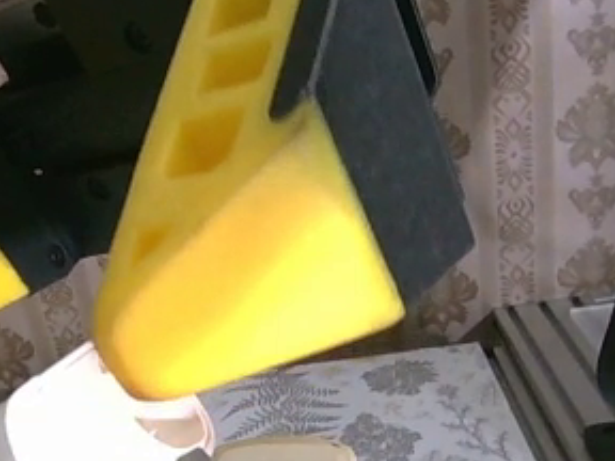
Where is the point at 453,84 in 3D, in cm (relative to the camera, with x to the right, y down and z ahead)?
(12.0, -11.9, 71.3)

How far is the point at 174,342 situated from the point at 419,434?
0.54 metres

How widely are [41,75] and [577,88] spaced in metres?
0.60

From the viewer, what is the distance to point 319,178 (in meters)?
0.10

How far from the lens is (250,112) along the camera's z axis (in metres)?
0.10

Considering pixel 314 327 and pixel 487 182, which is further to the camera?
pixel 487 182

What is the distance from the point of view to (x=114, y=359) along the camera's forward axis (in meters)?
0.10

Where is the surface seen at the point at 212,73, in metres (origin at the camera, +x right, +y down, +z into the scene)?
(-0.013, -0.021, 0.113)

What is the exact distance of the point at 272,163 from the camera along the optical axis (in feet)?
0.32

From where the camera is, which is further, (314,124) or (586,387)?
(586,387)

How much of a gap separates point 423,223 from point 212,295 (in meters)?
0.04

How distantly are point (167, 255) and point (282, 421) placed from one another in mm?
567

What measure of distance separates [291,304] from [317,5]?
0.123ft

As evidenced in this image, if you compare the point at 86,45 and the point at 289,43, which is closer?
the point at 289,43

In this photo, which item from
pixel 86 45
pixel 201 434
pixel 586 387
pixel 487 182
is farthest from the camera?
pixel 487 182

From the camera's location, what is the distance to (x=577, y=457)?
22.03 inches

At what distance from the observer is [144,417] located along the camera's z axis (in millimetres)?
89

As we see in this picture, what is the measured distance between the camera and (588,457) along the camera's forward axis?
55.8 centimetres

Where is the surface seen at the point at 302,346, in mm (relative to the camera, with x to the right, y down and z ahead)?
(-1, 15, 106)

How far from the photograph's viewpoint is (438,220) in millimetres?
127

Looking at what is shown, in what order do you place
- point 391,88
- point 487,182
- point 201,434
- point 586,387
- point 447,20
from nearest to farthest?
point 201,434
point 391,88
point 586,387
point 447,20
point 487,182

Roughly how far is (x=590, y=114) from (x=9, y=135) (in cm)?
61.8

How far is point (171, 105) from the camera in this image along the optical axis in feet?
0.37
